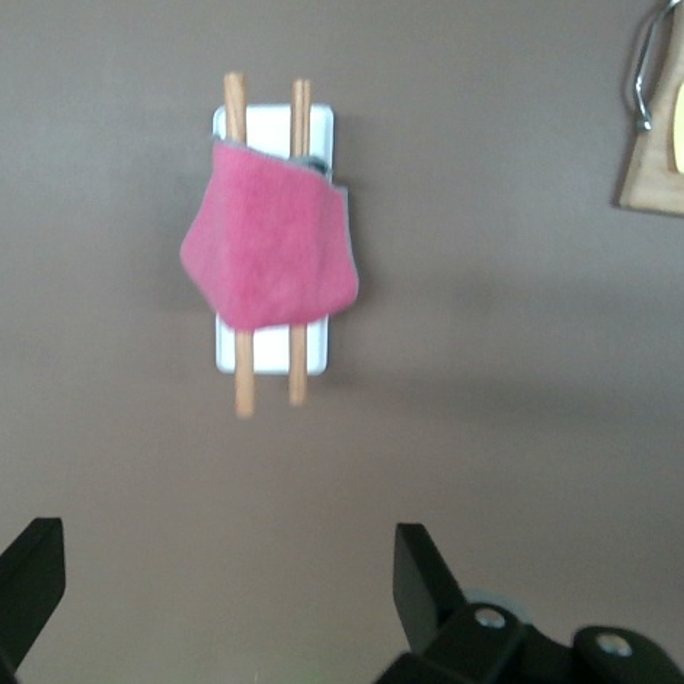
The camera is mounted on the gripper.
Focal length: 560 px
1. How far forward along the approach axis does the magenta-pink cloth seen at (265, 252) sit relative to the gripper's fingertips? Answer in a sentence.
The approach-axis offset between the TCP and the magenta-pink cloth is 249 mm.
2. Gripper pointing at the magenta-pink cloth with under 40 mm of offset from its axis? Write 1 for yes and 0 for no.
0
